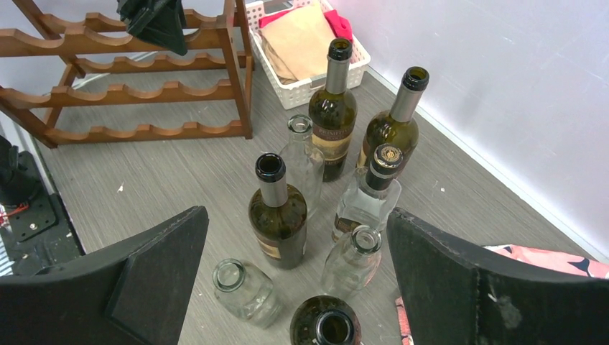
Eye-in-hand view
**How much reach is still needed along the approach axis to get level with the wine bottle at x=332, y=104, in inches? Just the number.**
11.0

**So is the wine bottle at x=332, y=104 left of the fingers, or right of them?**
right

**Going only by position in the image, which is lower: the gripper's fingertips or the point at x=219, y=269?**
the point at x=219, y=269

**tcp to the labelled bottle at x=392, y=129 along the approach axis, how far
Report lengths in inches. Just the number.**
9.2

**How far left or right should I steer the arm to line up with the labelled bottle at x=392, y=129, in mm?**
127 to the right

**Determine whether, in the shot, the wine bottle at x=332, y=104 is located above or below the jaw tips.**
above

